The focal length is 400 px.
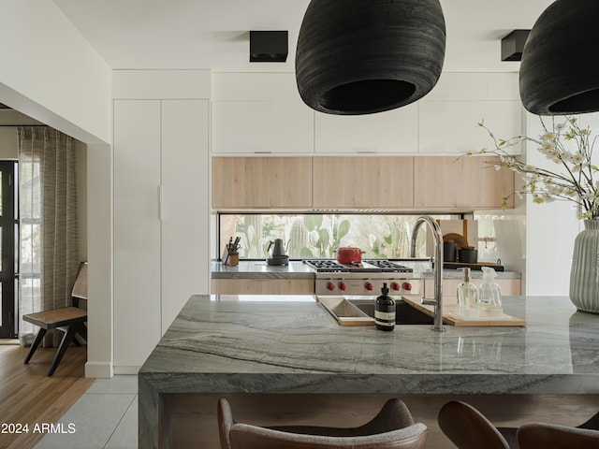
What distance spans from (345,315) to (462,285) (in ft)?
1.80

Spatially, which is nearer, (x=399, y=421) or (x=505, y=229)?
(x=399, y=421)

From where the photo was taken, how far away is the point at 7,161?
4277 mm

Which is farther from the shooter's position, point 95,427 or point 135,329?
point 135,329

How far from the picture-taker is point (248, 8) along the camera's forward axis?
2.45 metres

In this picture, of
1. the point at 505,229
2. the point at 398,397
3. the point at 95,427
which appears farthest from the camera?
the point at 505,229

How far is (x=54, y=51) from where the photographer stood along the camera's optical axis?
238cm

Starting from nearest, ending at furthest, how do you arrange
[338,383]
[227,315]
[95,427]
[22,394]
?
[338,383]
[227,315]
[95,427]
[22,394]

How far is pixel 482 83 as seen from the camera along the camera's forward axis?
3475mm

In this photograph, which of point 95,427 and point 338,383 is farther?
point 95,427

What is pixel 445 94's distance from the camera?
11.4 feet

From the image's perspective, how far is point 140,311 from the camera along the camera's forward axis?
10.9ft

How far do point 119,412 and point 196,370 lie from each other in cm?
210

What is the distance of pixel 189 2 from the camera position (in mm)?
2377

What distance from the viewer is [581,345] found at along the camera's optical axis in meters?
1.32

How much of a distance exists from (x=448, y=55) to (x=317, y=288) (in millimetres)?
2127

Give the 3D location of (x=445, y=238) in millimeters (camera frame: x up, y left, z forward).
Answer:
(-133, -1429, 3924)

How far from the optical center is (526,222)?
3.38 meters

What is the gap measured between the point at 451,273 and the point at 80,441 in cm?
296

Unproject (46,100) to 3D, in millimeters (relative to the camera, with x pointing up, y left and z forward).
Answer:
(696, 1421, 2244)

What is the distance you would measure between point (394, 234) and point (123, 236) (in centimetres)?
261

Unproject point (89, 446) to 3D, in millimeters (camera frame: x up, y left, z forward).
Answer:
(-1295, 1224, 2328)

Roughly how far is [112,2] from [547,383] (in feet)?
9.20
